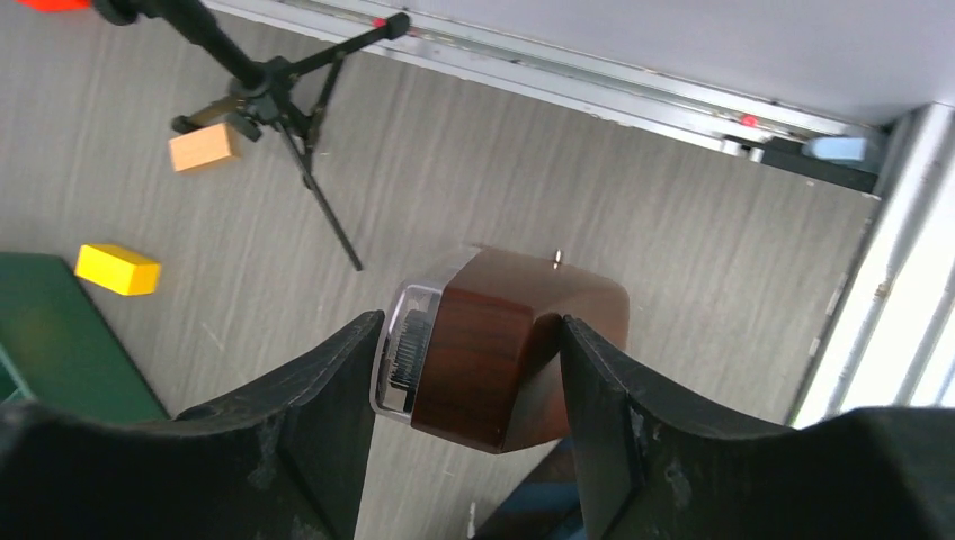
How wide should I open the fingers to get around the yellow brick at pixel (114, 267)?
About 1.3 inches across.
